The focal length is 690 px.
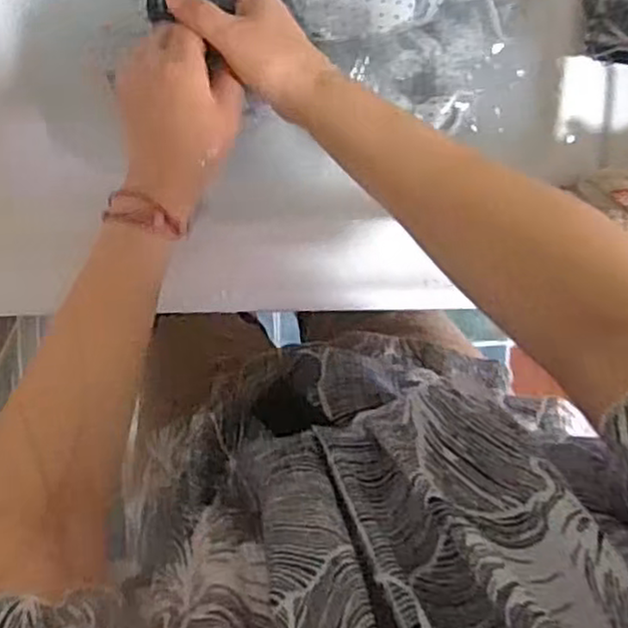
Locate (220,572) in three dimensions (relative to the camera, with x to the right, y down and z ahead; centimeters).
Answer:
(-4.5, 10.6, 33.6)

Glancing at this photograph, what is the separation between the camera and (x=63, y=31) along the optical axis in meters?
0.49

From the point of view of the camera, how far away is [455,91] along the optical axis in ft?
1.76

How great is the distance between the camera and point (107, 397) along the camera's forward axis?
403 mm

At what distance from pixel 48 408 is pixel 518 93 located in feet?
1.30

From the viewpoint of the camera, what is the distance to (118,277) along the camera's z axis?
40.8 centimetres

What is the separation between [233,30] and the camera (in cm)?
39.7

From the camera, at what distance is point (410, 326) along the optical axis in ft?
2.22

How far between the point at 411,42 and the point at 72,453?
1.236 feet

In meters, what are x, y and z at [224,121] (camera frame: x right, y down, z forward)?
(-0.054, -0.117, 0.406)

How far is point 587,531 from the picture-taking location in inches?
11.64

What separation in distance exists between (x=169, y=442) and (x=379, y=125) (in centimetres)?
30.5

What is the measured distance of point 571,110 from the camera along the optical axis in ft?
1.75

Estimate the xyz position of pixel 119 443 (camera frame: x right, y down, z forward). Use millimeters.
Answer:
(-112, 69, 406)

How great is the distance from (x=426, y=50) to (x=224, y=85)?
0.628 ft

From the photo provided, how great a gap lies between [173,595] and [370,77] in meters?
0.37

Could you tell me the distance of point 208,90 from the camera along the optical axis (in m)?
0.40
